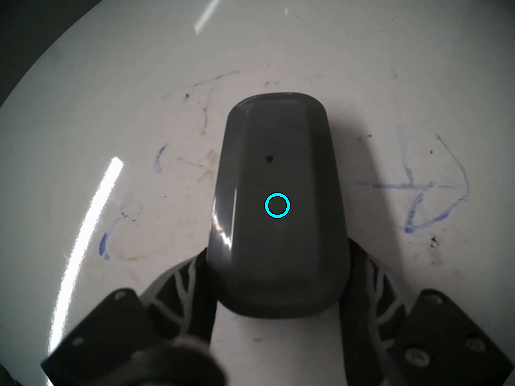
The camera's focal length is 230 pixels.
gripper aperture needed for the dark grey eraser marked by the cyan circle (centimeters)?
6.0

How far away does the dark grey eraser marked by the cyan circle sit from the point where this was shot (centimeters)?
9.5

